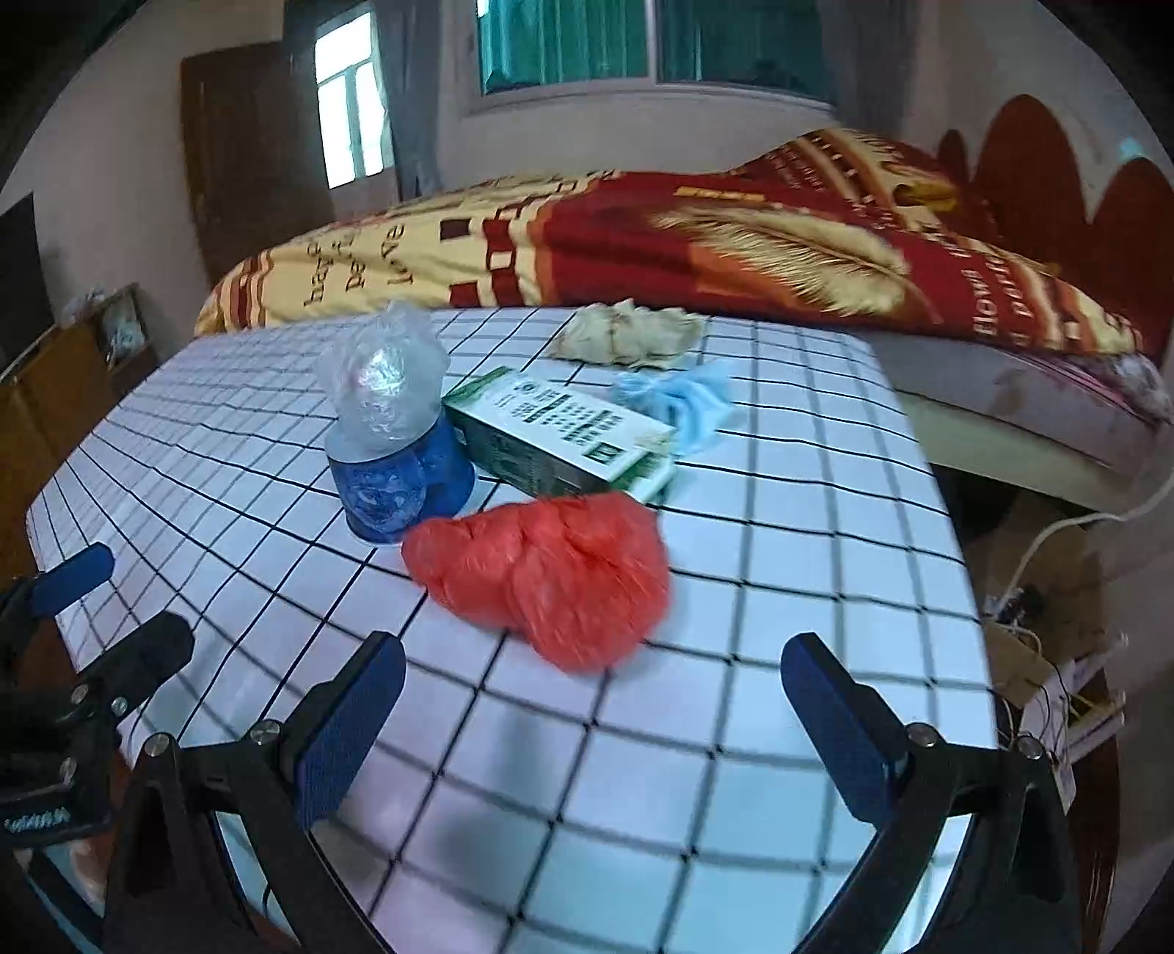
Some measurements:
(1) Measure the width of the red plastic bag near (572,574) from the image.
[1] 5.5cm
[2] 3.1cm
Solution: [1]
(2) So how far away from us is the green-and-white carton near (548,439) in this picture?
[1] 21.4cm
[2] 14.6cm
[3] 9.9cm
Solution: [1]
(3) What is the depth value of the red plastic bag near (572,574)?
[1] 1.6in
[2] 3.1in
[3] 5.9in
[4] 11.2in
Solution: [3]
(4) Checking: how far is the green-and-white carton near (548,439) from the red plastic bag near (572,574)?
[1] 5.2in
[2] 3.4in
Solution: [2]
